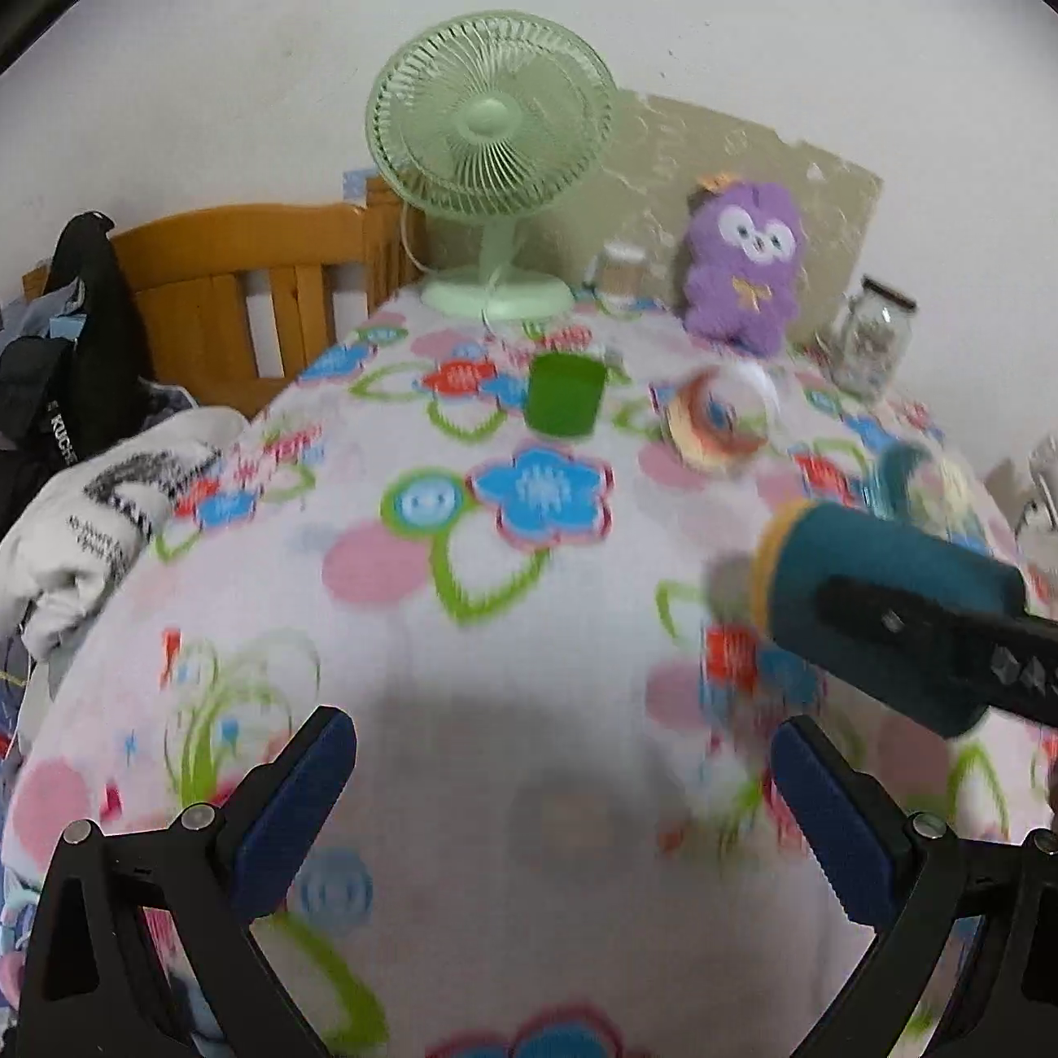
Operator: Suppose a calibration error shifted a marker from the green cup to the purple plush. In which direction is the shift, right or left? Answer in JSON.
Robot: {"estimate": "right"}
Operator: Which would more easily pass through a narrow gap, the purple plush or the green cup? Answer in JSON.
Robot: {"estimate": "the green cup"}
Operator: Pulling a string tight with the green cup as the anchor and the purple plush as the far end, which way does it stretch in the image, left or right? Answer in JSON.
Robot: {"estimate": "right"}
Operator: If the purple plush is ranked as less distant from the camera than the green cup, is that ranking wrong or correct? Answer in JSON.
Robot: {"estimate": "wrong"}
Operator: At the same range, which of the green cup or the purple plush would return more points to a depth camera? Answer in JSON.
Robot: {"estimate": "the purple plush"}
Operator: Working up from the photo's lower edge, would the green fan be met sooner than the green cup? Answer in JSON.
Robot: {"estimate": "no"}
